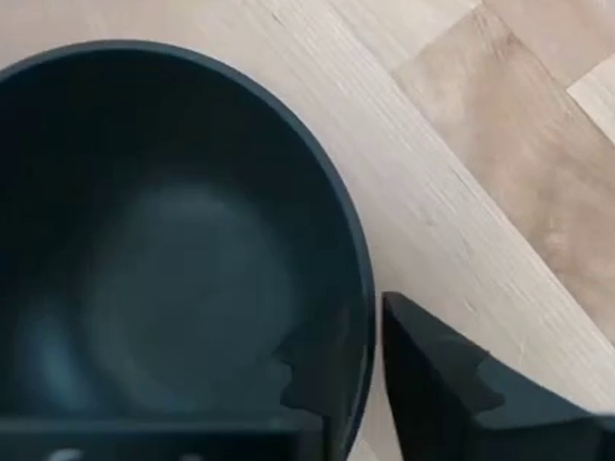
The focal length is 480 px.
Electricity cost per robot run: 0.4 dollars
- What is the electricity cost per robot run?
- The electricity cost per robot run is 0.4 dollars.
- how far is it the black bowl at (106, 263) to the point at (585, 305)
- The direct distance between the black bowl at (106, 263) and the point at (585, 305) works out to 17.0 centimeters.
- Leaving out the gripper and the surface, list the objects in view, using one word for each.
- Bowl
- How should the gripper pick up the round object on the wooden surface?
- Pinch it gently by the rim and keep it level while lifting.
- Depth-wise, which is further back, the point at (158, 14) or the point at (195, 159)?
- In terms of distance to the camera, between the point at (158, 14) and the point at (195, 159) the larger belongs to the point at (158, 14).
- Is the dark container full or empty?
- It looks empty
- Can you tell how far the black bowl at (106, 263) is from the camera?
- The black bowl at (106, 263) is at a depth of 17.0 centimeters.
